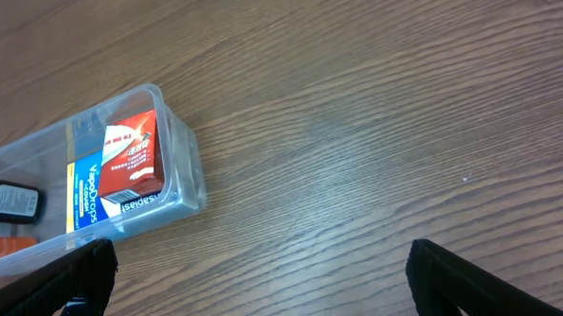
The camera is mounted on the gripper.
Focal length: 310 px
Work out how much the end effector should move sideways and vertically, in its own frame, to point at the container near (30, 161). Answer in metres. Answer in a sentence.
It's 0.289m to the left and 0.109m down in the gripper's frame.
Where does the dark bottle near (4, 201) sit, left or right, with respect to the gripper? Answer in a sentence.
In this image, the dark bottle near (4, 201) sits on the gripper's left.
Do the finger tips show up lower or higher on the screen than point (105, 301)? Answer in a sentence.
The finger tips are higher in the frame.
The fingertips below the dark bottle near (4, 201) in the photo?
Yes.
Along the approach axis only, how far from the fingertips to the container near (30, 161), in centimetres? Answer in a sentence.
The container near (30, 161) lies ahead of the gripper tips, along the gripper axis, by 26.9cm.
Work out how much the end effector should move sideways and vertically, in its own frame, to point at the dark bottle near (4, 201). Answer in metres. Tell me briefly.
Move 0.324m to the left and 0.157m down.
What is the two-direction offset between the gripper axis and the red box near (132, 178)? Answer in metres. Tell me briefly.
Shift 0.127m to the left and 0.089m down.
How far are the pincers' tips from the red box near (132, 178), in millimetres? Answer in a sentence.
Measured from the fingertips, the red box near (132, 178) is 249mm away.
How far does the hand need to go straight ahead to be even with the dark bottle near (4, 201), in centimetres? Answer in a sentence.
The dark bottle near (4, 201) lies ahead of the gripper tips, along the gripper axis, by 24.8cm.
